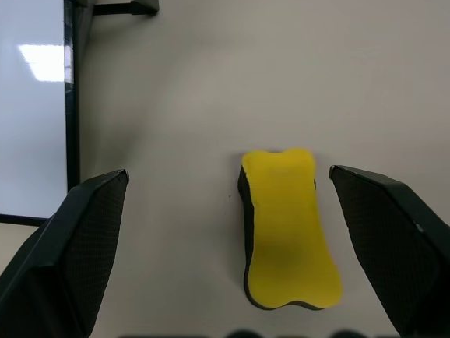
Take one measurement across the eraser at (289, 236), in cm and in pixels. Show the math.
Actual size: about 7.1 cm
Endpoints: (284, 151), (294, 305)
Apparent size = sqrt((294 - 284)^2 + (305 - 151)^2) = 154 px
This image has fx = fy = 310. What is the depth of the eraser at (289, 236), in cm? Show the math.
Depth = focal length * actual size / apparent size = 310 * 7.1 / 154 = 14.3 cm
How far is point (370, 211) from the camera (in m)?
0.080
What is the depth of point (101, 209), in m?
0.078
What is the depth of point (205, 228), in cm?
16.4
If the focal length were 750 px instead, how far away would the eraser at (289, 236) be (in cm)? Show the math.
Depth = focal length * actual size / apparent size = 750 * 7.1 / 154 = 34.6 cm
